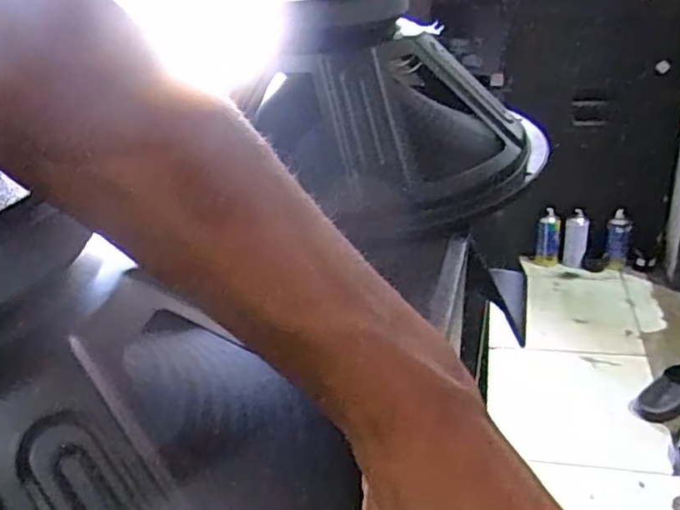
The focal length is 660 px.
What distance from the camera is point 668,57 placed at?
1821 mm

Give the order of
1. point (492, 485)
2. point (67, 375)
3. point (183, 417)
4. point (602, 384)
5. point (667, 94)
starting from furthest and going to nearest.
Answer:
1. point (667, 94)
2. point (602, 384)
3. point (183, 417)
4. point (67, 375)
5. point (492, 485)

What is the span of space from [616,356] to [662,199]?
548 millimetres

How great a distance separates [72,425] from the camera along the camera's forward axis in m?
0.230

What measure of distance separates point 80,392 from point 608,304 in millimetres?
1771

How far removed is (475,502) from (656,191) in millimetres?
1940

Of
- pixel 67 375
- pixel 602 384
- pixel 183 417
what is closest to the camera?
pixel 67 375

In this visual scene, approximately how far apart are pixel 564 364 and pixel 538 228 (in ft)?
1.718

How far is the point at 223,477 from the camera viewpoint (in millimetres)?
252

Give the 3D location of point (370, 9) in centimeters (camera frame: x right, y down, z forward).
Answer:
(3.0, -24.5, 66.1)

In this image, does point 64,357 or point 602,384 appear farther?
point 602,384

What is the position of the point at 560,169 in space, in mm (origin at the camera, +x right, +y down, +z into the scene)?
(646, -251, 1969)

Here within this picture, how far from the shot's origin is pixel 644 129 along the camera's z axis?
1.902 m

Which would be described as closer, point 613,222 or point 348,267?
point 348,267

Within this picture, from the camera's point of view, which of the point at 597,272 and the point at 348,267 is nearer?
the point at 348,267

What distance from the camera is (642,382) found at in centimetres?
154.9

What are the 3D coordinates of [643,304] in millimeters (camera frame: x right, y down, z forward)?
(817, 134, 1817)

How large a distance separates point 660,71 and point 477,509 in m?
1.937

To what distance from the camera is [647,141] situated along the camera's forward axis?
190.1cm

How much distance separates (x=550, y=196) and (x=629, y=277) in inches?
12.67

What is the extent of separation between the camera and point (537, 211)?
2047 mm

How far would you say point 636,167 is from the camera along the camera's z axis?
1920 millimetres

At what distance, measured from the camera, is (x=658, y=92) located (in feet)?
6.086
